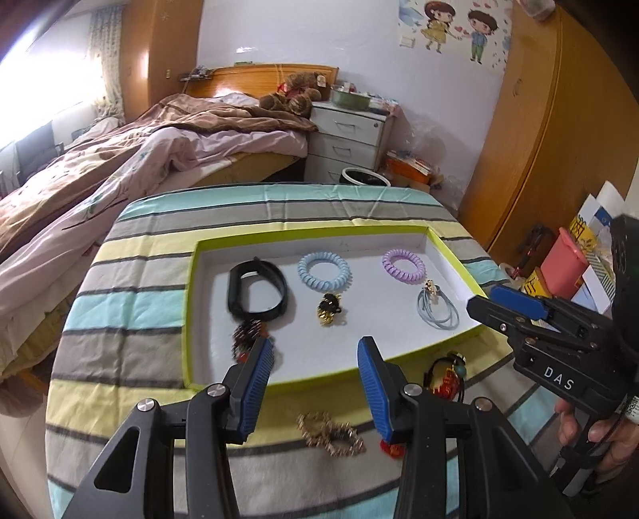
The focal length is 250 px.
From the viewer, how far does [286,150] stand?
1030 mm

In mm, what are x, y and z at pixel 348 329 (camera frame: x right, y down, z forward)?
(27, 43, 208)

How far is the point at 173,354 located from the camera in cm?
16.7

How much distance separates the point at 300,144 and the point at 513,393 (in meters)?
1.234

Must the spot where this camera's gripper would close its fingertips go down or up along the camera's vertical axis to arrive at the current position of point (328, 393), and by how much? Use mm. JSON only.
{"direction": "down", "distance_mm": 49}

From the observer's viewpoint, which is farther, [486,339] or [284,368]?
[486,339]

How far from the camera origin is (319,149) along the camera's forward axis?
1.196 m

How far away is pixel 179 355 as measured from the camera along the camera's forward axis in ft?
0.548

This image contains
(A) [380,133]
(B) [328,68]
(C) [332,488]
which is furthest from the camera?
(B) [328,68]

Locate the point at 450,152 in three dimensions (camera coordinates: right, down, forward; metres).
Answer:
(0.877, -0.834, 1.277)

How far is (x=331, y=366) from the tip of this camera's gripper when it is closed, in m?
0.062

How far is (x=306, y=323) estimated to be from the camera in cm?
20.6

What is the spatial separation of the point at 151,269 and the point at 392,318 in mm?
257

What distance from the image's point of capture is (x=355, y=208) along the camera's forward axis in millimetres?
361

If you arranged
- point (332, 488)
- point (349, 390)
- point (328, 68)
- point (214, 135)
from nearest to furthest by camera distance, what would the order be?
point (332, 488), point (349, 390), point (214, 135), point (328, 68)

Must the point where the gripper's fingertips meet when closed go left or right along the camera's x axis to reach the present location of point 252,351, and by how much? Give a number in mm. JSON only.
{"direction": "left", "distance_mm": 28}

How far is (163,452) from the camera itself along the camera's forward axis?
0.051m

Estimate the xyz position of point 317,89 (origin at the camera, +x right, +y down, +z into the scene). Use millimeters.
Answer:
(2, -1145, 1150)

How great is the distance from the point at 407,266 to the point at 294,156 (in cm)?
108.7

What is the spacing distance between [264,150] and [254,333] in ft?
3.179

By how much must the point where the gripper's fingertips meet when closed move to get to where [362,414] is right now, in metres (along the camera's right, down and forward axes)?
(0.033, 0.064, 0.028)

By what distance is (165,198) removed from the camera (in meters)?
0.325

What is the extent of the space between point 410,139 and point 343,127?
0.533 meters

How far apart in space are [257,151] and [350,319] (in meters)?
0.925

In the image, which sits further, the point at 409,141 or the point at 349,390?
the point at 409,141

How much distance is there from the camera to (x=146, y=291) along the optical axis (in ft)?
0.666
